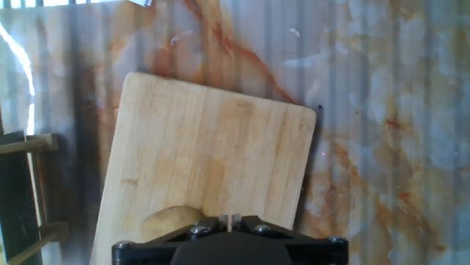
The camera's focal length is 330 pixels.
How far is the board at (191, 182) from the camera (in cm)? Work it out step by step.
Physical span: about 23.5 cm
Edges: (108, 166), (297, 203)
Span in pixels = sqrt((297 - 108)^2 + (203 - 166)^2) = 193 px
Distance = focal length * physical span / span in pixels = 330 * 23.5 / 193 = 40.2 cm
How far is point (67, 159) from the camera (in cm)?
41.9
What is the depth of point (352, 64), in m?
0.418
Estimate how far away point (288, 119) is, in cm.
40.4
